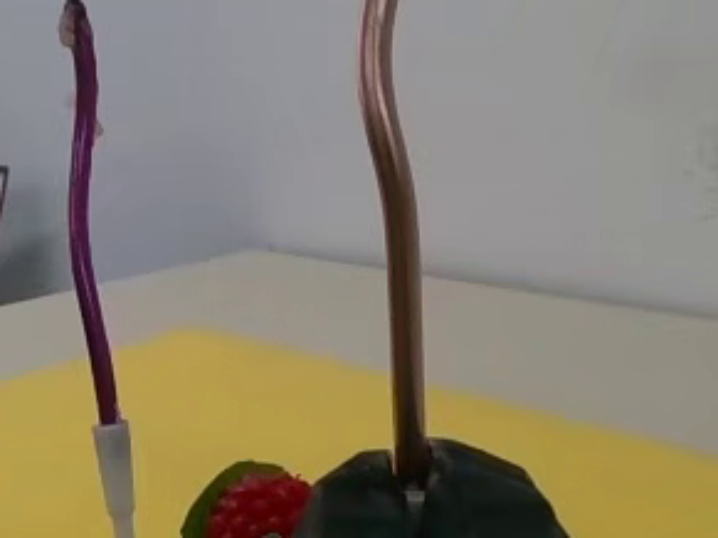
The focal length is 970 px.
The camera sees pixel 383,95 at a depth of 10.4 cm.
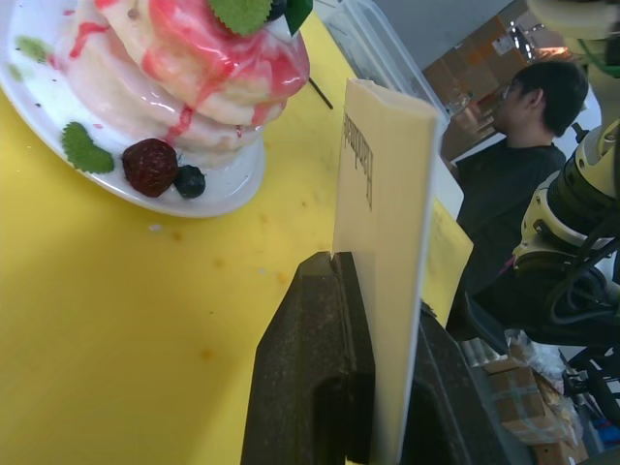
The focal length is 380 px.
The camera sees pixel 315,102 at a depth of 31.4 cm.
